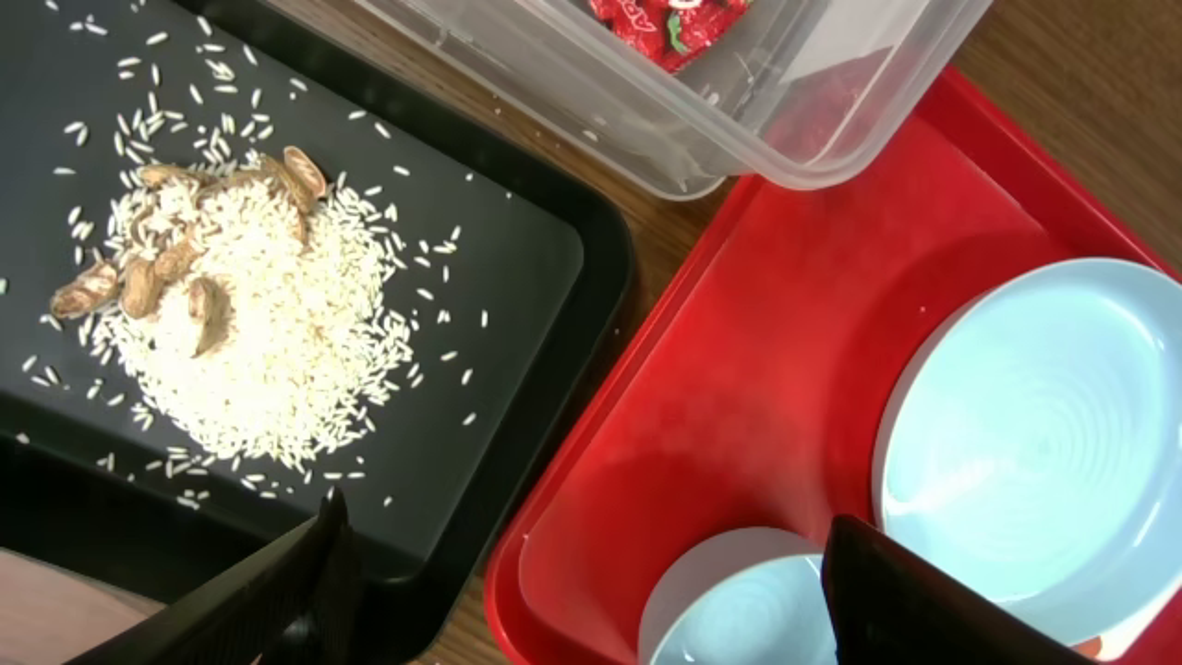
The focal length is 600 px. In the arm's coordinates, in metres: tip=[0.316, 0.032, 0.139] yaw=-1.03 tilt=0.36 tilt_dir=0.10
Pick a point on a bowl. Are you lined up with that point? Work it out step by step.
Bowl: at (735, 610)
Spot straight below the gripper: (533, 374)
Offset right in the picture ≈ 0.092 m
Offset up in the picture ≈ -0.115 m
Picture right, in the arm's axes = (cos(yaw), sin(yaw)) = (cos(-1.03), sin(-1.03)) = (0.515, -0.857)
Picture up, in the arm's axes = (-sin(yaw), cos(yaw)) = (0.857, 0.515)
Move = offset right × picture right + offset up × picture up = 0.092 × (0.515, -0.857) + (-0.115) × (0.857, 0.515) = (-0.051, -0.138) m
New position = tip + move = (0.316, 0.032) + (-0.051, -0.138) = (0.265, -0.106) m
Length of the move = √((-0.051)² + (-0.138)²) = 0.147 m
Lined up (within 0.02 m)? 0.147 ≥ 0.02, so no
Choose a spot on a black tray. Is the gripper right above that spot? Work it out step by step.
Black tray: at (100, 525)
Spot straight below the gripper: (533, 374)
Offset right in the picture ≈ -0.150 m
Offset up in the picture ≈ -0.048 m
Picture right, in the arm's axes = (cos(yaw), sin(yaw)) = (cos(-1.03), sin(-1.03)) = (0.515, -0.857)
Picture up, in the arm's axes = (-sin(yaw), cos(yaw)) = (0.857, 0.515)
Move = offset right × picture right + offset up × picture up = -0.150 × (0.515, -0.857) + (-0.048) × (0.857, 0.515) = (-0.118, 0.104) m
New position = tip + move = (0.316, 0.032) + (-0.118, 0.104) = (0.198, 0.136) m
Length of the move = √((-0.118)² + 0.104²) = 0.157 m
Lined up (within 0.02 m)? 0.157 ≥ 0.02, so no
